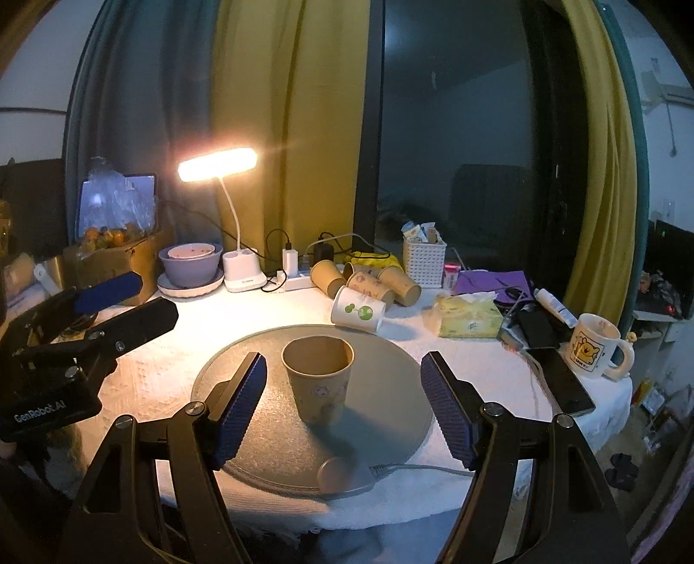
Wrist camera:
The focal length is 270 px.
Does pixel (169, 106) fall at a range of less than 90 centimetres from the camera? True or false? True
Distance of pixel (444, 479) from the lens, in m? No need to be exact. 0.20 metres
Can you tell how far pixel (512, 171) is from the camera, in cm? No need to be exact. 86 centimetres
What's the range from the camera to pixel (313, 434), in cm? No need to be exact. 25 centimetres
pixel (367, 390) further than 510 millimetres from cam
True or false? False
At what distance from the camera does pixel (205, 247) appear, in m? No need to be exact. 0.61 metres
